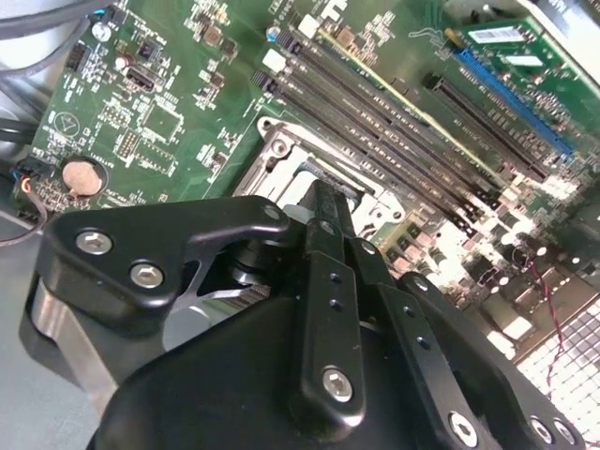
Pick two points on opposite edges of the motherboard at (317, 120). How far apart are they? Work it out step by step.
True size: about 30.6 cm
Opposite edges: (66, 63), (593, 184)
Apparent size = sqrt((593 - 66)^2 + (184 - 63)^2) = 541 px
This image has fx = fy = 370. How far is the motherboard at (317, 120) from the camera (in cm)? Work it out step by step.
Distance from the camera = focal length * true size / apparent size = 370 * 30.6 / 541 = 20.9 cm
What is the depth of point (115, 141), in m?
0.200
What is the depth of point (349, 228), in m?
0.137
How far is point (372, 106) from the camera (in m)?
0.197
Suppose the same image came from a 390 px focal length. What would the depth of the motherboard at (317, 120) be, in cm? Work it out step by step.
Distance from the camera = focal length * true size / apparent size = 390 * 30.6 / 541 = 22.1 cm
